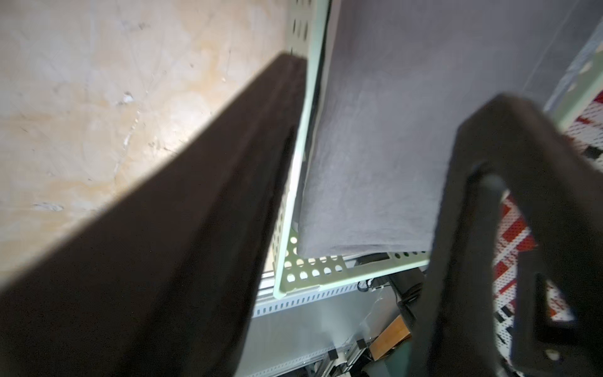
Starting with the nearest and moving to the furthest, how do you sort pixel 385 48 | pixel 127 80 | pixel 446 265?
1. pixel 446 265
2. pixel 385 48
3. pixel 127 80

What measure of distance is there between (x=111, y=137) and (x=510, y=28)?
0.303 meters

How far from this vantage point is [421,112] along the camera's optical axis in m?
0.152

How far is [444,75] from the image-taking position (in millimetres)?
142

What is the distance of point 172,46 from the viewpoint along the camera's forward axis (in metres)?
0.169

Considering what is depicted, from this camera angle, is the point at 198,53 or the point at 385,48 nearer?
the point at 385,48

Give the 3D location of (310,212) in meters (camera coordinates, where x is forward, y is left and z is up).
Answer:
(0.168, -0.008, -0.021)

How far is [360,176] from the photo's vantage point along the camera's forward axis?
16.4cm

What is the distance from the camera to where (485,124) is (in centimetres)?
6.9

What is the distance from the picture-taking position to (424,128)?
0.159 m

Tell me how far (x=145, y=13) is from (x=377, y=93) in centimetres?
17.5

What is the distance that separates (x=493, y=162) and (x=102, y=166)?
24.5 cm

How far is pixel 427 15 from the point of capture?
122 millimetres

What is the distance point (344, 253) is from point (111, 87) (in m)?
0.241

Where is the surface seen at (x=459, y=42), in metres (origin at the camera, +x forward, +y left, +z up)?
(0.135, -0.102, 0.085)

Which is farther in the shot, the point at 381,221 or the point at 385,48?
the point at 381,221

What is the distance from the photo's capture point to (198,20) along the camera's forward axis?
6.45 inches

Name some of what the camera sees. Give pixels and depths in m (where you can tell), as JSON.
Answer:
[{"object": "pillowcase", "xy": [391, 131], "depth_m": 0.153}, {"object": "basket wall", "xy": [313, 264]}]
